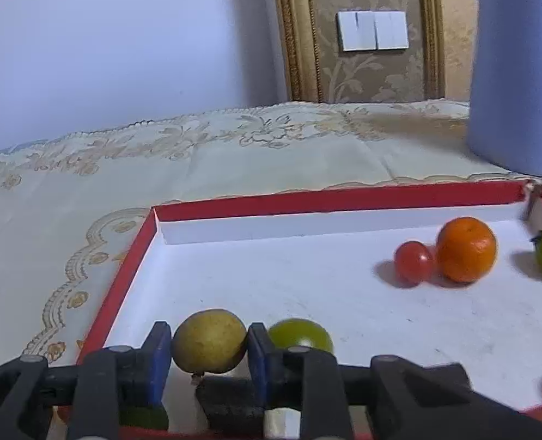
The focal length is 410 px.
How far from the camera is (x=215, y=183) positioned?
0.409 m

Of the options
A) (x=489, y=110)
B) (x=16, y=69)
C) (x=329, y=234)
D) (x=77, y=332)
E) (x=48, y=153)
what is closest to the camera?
(x=77, y=332)

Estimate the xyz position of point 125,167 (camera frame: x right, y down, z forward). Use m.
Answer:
(-0.175, -0.064, 0.467)

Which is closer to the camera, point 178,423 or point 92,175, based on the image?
point 178,423

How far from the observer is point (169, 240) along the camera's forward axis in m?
0.308

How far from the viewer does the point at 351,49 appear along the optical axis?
2.749 ft

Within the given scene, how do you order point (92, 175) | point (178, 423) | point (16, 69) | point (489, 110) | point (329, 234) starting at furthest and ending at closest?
point (16, 69), point (92, 175), point (489, 110), point (329, 234), point (178, 423)

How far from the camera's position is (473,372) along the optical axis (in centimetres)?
18.7

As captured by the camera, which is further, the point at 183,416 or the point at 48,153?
the point at 48,153

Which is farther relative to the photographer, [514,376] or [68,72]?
[68,72]

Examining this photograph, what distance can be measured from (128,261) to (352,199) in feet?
0.540

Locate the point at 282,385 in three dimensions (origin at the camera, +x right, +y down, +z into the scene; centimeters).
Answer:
(0.4, 4.3, 10.0)

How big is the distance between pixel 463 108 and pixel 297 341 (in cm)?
56.4

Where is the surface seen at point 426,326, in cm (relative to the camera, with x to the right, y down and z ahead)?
(9.2, 6.0, 21.9)

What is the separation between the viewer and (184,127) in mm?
581

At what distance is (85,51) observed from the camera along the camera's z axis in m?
0.791

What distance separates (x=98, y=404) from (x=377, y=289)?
208 millimetres

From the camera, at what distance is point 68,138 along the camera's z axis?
0.618m

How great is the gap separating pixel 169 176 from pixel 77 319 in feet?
0.736

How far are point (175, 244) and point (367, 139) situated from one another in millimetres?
286

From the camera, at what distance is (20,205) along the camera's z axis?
0.412 m

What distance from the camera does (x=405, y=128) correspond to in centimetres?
51.3

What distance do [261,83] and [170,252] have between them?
0.719 meters
